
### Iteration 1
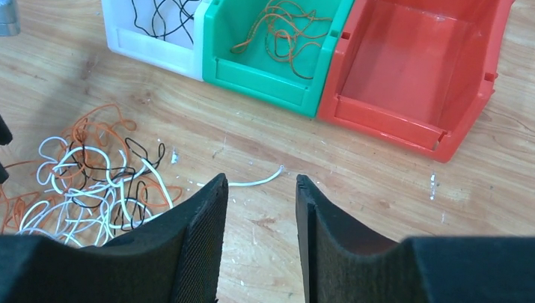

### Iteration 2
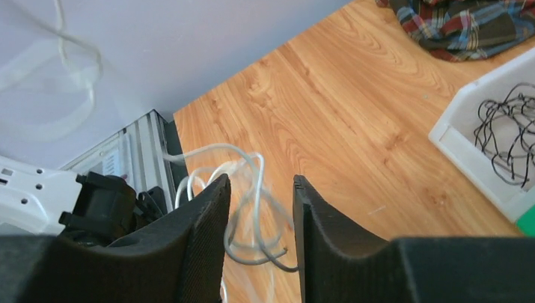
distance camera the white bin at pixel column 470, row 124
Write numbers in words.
thirty-five centimetres

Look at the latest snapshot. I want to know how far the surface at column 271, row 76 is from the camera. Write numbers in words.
fifty-eight centimetres

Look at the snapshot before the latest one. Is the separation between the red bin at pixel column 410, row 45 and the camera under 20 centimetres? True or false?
false

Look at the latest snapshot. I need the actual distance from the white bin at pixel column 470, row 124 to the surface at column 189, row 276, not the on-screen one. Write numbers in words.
thirty-eight centimetres

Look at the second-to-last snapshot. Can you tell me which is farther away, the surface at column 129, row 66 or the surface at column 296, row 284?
the surface at column 129, row 66

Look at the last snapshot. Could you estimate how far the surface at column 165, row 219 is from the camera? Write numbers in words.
nine centimetres

